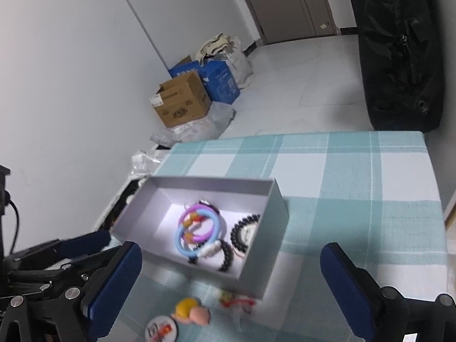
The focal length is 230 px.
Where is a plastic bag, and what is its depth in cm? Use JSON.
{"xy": [212, 125], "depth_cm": 117.1}
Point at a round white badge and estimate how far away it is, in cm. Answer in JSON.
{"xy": [161, 329], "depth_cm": 19.2}
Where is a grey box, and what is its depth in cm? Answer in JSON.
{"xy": [147, 222], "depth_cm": 29.3}
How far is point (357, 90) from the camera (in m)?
1.05
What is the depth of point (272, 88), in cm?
140.7
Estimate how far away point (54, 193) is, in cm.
80.6
